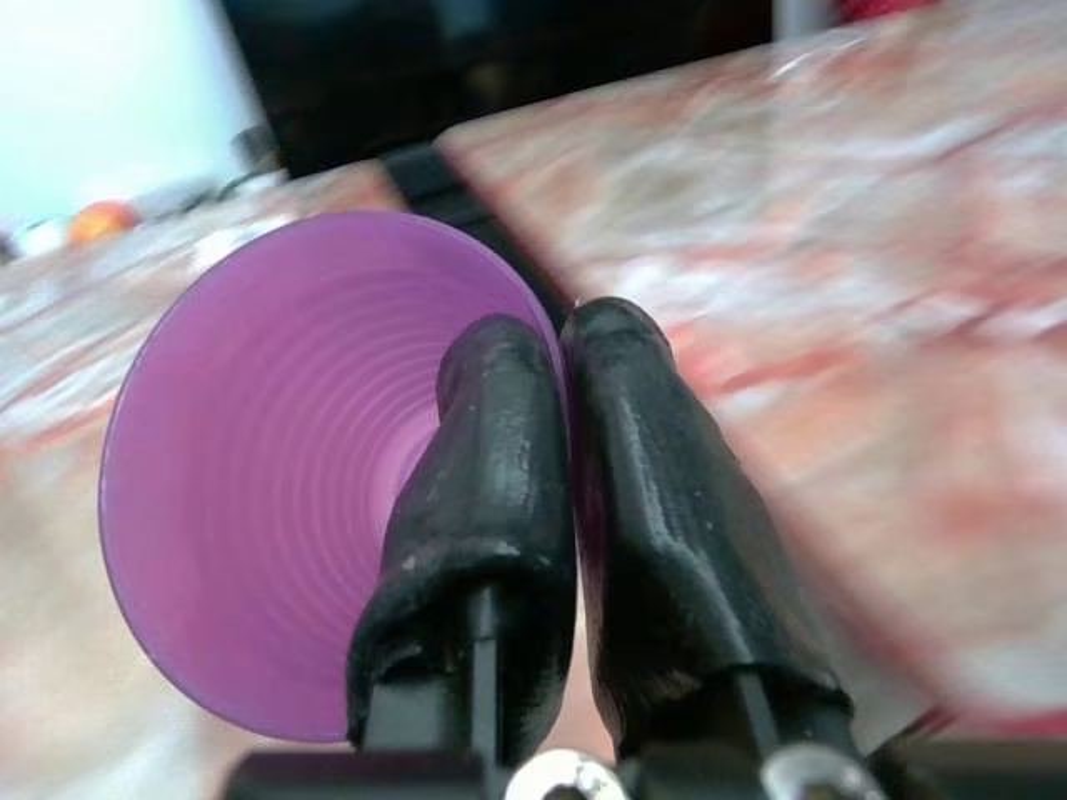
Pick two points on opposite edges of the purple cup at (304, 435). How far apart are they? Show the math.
Real span ≈ 7.7 cm
Edges: (166, 674), (430, 221)
Span in the image = √((430 − 166)² + (674 − 221)²) = 524 px
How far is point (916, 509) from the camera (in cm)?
22.6
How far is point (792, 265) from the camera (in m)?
0.38
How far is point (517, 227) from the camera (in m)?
0.51
